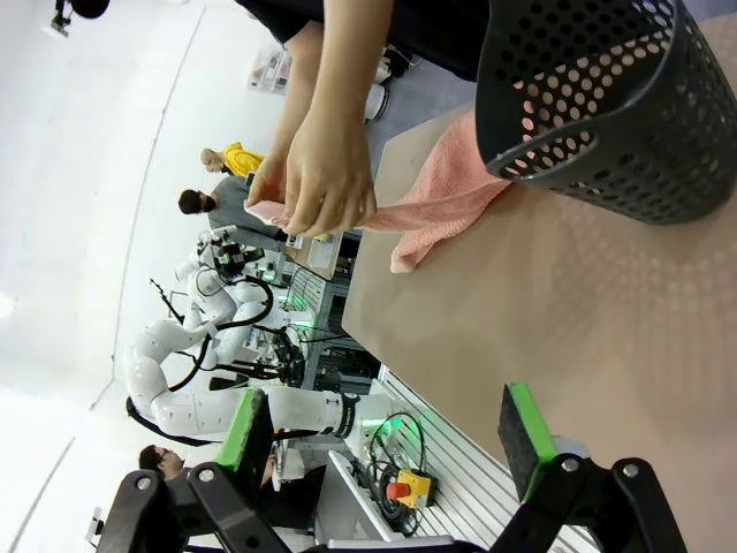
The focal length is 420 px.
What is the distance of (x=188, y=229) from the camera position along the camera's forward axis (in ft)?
12.727

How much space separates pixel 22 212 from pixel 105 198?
39.38 inches

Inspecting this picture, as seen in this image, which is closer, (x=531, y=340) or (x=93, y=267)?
(x=531, y=340)

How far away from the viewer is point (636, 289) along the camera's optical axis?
39.0 centimetres

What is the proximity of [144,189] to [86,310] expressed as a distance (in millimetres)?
1397

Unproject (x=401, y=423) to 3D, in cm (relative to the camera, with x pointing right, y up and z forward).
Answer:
(8.3, -37.6, 108.6)

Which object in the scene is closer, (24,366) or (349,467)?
(349,467)

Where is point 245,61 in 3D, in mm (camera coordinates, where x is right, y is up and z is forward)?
(-1286, 2297, 3746)

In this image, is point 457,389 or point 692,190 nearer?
point 692,190

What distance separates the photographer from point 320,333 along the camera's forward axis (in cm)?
213.6

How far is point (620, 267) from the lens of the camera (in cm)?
41.5

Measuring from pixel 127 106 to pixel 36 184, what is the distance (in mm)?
1254

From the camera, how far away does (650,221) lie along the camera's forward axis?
13.73 inches

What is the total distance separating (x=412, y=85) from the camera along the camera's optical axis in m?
3.585

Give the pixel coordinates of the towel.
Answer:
[443, 209]

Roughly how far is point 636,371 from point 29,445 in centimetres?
390.9

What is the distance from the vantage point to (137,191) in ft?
11.893

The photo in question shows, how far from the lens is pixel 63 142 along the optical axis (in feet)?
10.539
